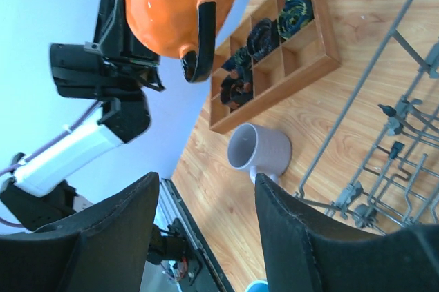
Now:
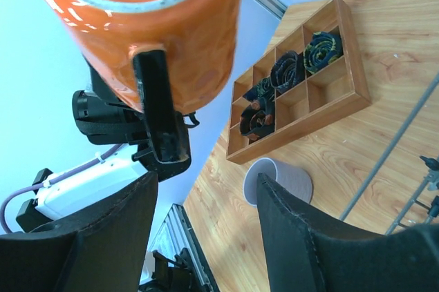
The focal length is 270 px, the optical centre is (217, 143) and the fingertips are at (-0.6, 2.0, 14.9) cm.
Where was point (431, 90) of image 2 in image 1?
[383, 45]
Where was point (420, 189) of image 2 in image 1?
[381, 135]
